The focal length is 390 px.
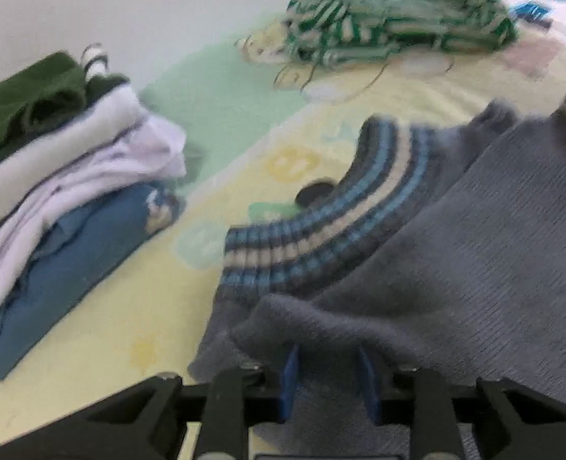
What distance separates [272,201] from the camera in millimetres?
264

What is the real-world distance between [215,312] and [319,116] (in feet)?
0.634

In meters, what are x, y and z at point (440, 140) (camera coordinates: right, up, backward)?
(0.104, 0.062, -0.238)

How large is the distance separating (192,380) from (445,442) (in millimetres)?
160

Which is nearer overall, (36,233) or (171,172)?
(36,233)

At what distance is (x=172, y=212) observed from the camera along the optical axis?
0.871ft

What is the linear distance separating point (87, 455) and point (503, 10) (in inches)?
19.36

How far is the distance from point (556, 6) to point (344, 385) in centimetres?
116.1

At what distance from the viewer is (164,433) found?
0.233ft

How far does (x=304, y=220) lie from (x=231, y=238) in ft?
0.146

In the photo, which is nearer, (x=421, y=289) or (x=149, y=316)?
(x=421, y=289)

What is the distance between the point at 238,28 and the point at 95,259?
38.4cm

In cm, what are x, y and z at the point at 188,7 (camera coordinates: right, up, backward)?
(-12.7, 28.0, -41.7)

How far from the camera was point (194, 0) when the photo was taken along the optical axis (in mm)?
415

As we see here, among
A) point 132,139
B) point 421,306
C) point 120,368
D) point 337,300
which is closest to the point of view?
point 421,306

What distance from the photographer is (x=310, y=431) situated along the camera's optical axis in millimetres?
142

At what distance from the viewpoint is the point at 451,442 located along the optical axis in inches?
2.30

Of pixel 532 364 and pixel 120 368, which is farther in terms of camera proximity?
pixel 120 368

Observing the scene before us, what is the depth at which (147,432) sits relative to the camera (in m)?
0.064

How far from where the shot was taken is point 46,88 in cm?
21.3

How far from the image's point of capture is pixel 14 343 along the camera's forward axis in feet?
0.712

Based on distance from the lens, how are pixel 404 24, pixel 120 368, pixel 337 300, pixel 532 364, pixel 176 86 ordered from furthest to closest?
pixel 176 86 → pixel 404 24 → pixel 120 368 → pixel 337 300 → pixel 532 364

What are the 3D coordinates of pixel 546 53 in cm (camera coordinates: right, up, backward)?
(28.6, 20.8, -32.3)
